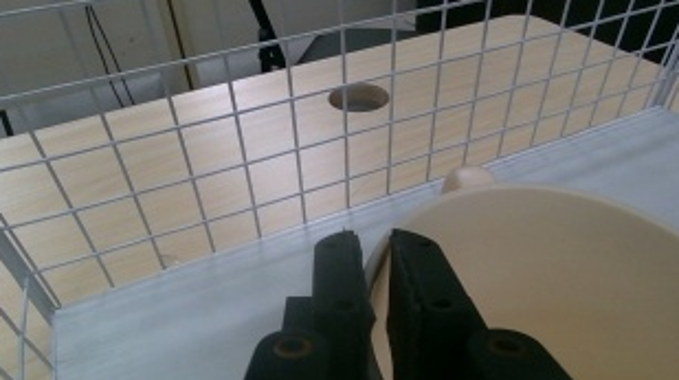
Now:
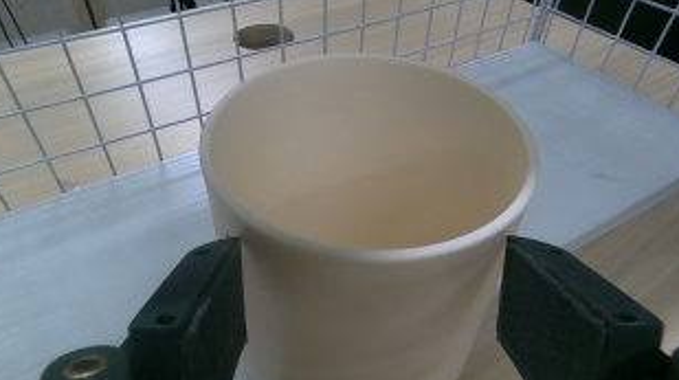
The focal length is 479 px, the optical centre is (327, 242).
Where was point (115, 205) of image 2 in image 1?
[214, 286]
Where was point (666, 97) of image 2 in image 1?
out of view
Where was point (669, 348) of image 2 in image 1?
out of view
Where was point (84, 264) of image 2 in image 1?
[183, 353]
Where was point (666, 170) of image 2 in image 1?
out of view
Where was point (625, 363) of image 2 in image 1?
on the gripper
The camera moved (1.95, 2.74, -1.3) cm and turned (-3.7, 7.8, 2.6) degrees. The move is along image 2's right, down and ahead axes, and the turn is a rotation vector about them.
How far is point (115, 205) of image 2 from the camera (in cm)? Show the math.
Same point in image 1: (214, 286)
Lens distortion: small
With the camera's turn undone = (214, 286) rotated by (3.7, -7.8, -2.6) degrees = (145, 263)
Disparity in y = 263 - 205 = 58 px
Pixels from centre = 263 - 242 = 21 px
Depth = (focal length * move down - pixels from centre * move ahead) / disparity = (479 * 2.74 - 21 * (-1.3)) / 58 = (1312.46 - (-27.3)) / 58 = 1339.76 / 58 = 23.1 cm
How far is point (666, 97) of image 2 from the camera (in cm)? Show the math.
Same point in image 1: out of view, so can't triangulate
Depth by eye ~ 33.1 cm
